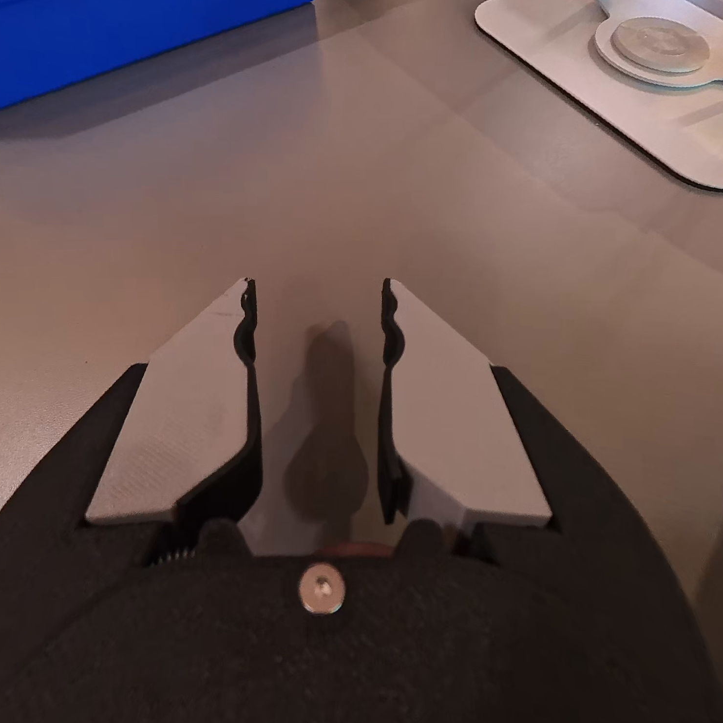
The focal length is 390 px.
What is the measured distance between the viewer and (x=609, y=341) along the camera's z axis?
19.6cm

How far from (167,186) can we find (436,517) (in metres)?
0.219

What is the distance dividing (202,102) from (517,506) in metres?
0.281

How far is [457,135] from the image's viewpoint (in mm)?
239

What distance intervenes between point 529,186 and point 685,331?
0.346 feet

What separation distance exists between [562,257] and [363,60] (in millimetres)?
195

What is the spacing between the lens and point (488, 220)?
216 mm

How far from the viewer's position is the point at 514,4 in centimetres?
29.5

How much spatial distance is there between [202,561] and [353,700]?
0.94 inches

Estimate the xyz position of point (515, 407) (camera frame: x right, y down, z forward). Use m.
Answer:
(0.031, 0.009, 0.088)

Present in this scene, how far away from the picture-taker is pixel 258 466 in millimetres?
79

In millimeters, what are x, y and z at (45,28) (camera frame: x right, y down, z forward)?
(-184, -193, 189)

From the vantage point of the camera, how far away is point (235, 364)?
0.090 meters

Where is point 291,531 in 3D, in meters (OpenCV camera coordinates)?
(-0.028, 0.062, 0.152)

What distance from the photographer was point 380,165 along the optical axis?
0.224m

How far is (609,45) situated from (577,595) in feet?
1.193

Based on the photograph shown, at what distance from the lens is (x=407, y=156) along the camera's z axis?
229mm

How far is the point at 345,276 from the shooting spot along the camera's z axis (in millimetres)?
194
